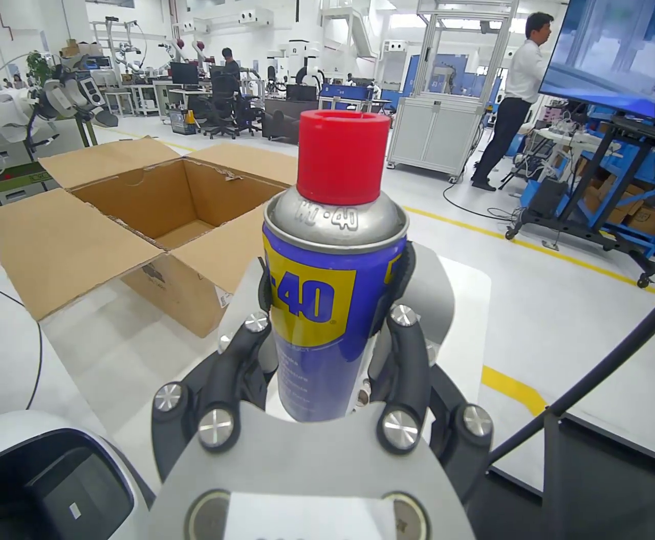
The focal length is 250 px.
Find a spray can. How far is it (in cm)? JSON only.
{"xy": [335, 237], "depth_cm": 8.5}
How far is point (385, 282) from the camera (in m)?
0.100
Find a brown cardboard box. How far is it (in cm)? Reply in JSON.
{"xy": [169, 224], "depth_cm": 55.4}
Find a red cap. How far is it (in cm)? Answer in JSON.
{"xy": [342, 151], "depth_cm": 8.0}
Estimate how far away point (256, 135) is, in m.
4.512
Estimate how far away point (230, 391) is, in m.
0.068
